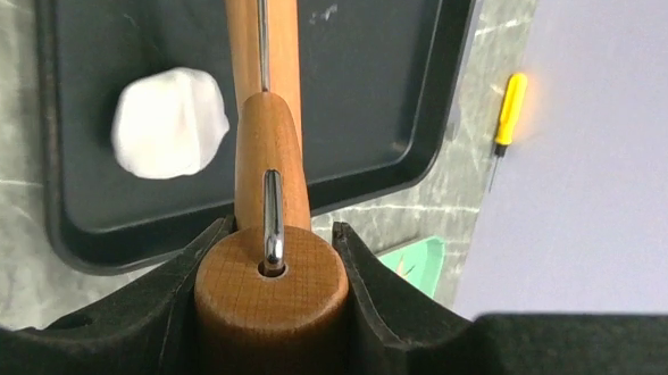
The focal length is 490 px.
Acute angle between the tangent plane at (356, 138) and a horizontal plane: 0°
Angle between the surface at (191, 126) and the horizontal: 5°
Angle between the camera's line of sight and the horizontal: 36°
